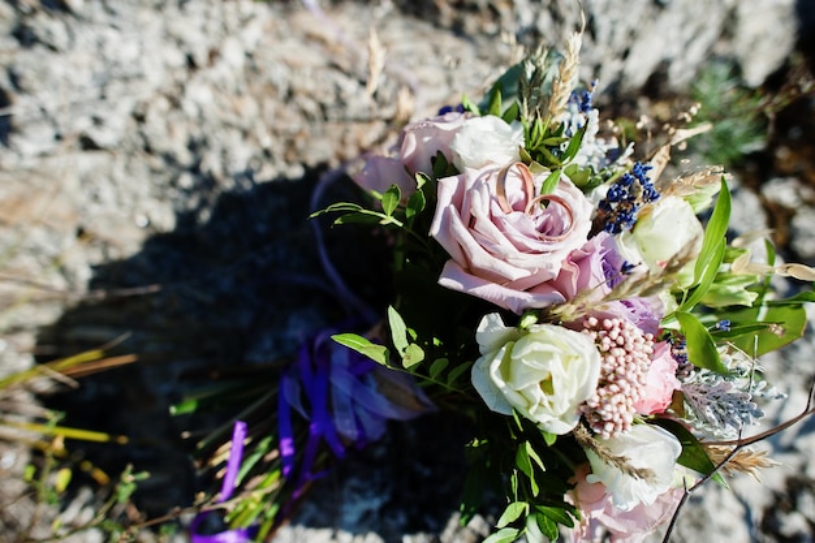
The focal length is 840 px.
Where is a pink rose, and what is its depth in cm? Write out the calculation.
Pixel: (508, 235)
Edges: (431, 224), (585, 242)
Size in pixels = √((585 - 431)² + (242 - 224)²) = 155 px
Actual size ≈ 6.3 cm
Depth = focal length × actual size / size in pixels = 840 × 6.3 / 155 = 34.1 cm
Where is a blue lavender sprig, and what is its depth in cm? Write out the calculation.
Pixel: (625, 199)
Edges: (603, 229), (651, 167)
Size in pixels = √((651 - 603)² + (229 - 167)²) = 78 px
Actual size ≈ 3.4 cm
Depth = focal length × actual size / size in pixels = 840 × 3.4 / 78 = 36.6 cm
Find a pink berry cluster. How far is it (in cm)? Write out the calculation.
Pixel: (617, 374)
Edges: (608, 438), (622, 320)
Size in pixels = √((622 - 608)² + (438 - 320)²) = 119 px
Actual size ≈ 4.8 cm
Depth = focal length × actual size / size in pixels = 840 × 4.8 / 119 = 33.9 cm
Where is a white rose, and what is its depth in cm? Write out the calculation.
Pixel: (535, 371)
Edges: (481, 352), (593, 392)
Size in pixels = √((593 - 481)² + (392 - 352)²) = 119 px
Actual size ≈ 4.7 cm
Depth = focal length × actual size / size in pixels = 840 × 4.7 / 119 = 33.2 cm
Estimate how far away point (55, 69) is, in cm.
47.3
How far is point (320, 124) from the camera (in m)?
0.530
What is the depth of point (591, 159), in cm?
38.9
